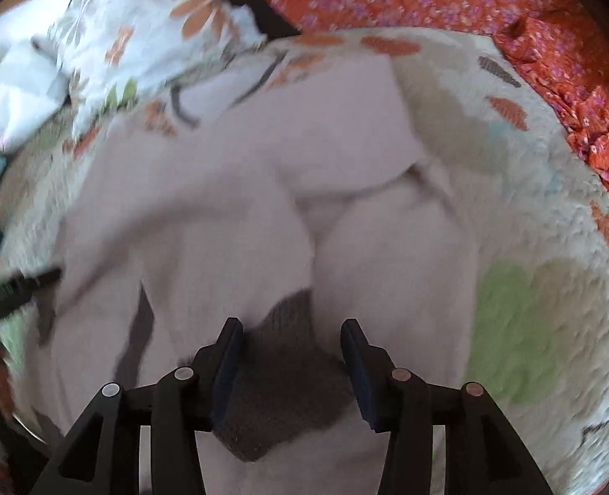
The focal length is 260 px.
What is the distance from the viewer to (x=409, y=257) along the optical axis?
0.140 meters

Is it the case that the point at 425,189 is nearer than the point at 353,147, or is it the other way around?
the point at 425,189

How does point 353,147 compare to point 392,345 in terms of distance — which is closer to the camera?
point 392,345

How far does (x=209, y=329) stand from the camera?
0.130 metres

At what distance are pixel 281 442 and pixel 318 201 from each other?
0.469 ft

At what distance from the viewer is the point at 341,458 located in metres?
0.094

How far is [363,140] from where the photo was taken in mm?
183

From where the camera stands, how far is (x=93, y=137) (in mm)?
322

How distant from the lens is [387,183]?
164 mm

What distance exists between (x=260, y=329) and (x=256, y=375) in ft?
0.079

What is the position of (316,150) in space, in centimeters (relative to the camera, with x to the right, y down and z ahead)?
(1.0, -7.2, 18.4)

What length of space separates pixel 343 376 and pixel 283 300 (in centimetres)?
5.0

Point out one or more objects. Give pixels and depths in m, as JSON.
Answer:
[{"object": "cuff", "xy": [287, 383], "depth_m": 0.113}]

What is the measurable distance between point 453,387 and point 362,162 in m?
0.153

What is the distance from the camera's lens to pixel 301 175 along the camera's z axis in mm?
175

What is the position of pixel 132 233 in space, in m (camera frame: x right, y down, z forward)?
(-0.140, -0.013, 0.177)

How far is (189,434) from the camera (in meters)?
0.048

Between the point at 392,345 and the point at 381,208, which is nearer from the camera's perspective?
the point at 392,345
